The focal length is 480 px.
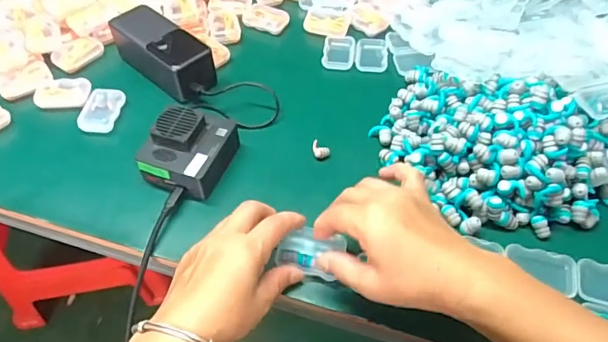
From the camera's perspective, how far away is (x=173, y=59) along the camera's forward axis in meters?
0.509

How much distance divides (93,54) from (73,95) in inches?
2.94

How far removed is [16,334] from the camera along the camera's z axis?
1.089 m

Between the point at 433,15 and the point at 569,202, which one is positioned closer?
the point at 569,202

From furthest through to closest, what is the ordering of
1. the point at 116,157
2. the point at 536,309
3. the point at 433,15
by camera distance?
the point at 433,15 → the point at 116,157 → the point at 536,309

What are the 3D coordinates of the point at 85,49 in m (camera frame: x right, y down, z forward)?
(-0.261, -0.144, 0.576)

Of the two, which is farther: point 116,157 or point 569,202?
point 116,157

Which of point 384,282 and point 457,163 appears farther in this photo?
point 457,163

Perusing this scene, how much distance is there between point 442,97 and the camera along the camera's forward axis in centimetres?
47.8

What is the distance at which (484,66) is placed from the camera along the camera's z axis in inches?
19.33

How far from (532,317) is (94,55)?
1.761 ft

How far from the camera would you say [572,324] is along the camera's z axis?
0.276 metres

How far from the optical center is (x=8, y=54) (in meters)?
0.547

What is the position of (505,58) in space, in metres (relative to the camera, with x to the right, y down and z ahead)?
(0.209, -0.117, 0.502)

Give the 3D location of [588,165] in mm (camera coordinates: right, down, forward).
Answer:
(252, -5, 428)

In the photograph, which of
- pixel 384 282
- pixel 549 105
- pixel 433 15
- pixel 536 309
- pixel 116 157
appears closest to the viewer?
pixel 536 309

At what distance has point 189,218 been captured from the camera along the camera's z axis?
0.447 metres

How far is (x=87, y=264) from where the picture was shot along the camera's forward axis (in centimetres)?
108.0

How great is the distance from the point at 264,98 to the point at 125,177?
0.164 metres

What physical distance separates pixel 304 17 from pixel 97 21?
25.7 cm

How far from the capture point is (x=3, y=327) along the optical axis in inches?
43.01

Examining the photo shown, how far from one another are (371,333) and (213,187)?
7.70 inches

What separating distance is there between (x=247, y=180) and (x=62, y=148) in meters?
0.200
